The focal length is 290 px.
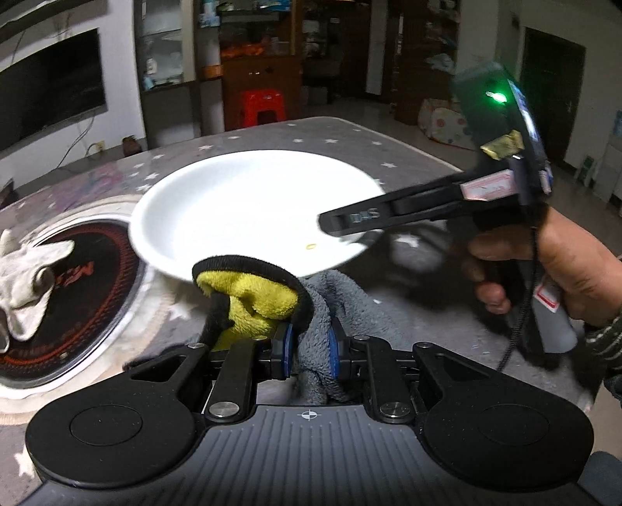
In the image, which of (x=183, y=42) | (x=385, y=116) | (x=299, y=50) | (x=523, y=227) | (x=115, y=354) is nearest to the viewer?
(x=523, y=227)

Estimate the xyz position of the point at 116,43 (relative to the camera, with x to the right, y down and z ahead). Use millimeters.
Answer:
(-1392, -1516, 1309)

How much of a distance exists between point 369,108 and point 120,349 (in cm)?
464.0

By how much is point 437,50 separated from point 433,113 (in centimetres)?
131.4

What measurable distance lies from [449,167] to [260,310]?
0.45m

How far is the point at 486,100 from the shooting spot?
0.11 metres

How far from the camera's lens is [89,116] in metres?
1.51

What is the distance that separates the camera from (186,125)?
6.311 feet

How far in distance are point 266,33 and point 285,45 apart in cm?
24.1

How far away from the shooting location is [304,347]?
12.3 cm

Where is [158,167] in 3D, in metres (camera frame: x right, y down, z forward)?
(-0.251, -0.144, 0.420)

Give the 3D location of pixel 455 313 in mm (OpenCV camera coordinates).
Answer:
(113, 46, 202)

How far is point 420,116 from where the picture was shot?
3234 millimetres

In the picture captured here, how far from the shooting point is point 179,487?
0.03 metres

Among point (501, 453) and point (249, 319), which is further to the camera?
point (249, 319)

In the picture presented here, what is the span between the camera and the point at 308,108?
3707 millimetres

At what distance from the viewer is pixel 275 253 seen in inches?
9.75

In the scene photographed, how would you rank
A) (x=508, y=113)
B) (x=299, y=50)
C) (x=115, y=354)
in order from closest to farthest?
(x=508, y=113) < (x=115, y=354) < (x=299, y=50)

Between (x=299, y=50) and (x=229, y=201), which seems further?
(x=299, y=50)

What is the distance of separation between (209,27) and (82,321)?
2.18 meters

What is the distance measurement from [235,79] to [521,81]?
13.653ft

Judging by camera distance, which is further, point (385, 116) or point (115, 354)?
point (385, 116)

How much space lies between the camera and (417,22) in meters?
2.69
